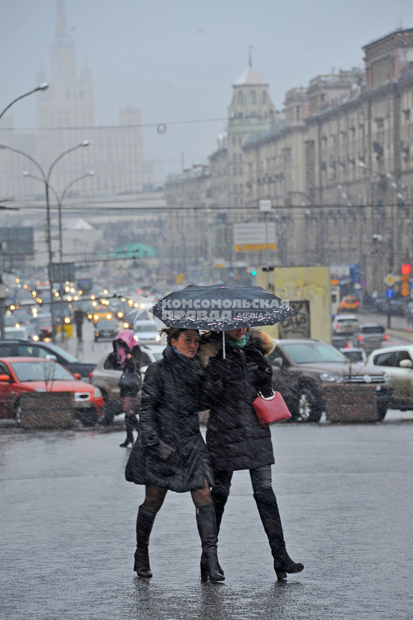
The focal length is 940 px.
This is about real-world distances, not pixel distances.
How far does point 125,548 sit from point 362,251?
7110cm

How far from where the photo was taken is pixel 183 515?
871 centimetres

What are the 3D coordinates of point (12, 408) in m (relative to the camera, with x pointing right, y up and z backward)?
(-3.67, -1.85, -17.73)

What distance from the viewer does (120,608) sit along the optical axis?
5586mm

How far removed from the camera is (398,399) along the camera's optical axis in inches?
745

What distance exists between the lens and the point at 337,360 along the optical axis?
18953mm

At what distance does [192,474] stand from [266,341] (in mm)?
1050

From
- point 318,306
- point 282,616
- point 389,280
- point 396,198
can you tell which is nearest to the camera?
point 282,616

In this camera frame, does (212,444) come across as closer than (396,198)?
Yes

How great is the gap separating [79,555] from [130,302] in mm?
26702

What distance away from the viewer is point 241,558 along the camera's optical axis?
6871 mm

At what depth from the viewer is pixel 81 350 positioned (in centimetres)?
4981

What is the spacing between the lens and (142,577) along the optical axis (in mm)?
6262

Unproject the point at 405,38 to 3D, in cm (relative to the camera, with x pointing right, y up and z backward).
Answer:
(1580, 2158, -7481)

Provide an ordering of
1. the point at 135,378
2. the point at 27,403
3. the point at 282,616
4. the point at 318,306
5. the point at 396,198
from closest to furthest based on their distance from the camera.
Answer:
1. the point at 282,616
2. the point at 135,378
3. the point at 27,403
4. the point at 318,306
5. the point at 396,198

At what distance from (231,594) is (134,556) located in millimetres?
1129

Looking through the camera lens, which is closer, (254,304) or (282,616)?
(282,616)

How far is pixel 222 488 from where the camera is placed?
650cm

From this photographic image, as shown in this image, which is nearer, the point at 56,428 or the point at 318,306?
the point at 56,428

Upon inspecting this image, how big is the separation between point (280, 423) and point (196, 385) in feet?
38.3

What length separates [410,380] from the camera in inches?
754

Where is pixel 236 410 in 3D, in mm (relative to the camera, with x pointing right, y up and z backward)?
(202, -668, -6227)

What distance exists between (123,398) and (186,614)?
28.2 feet
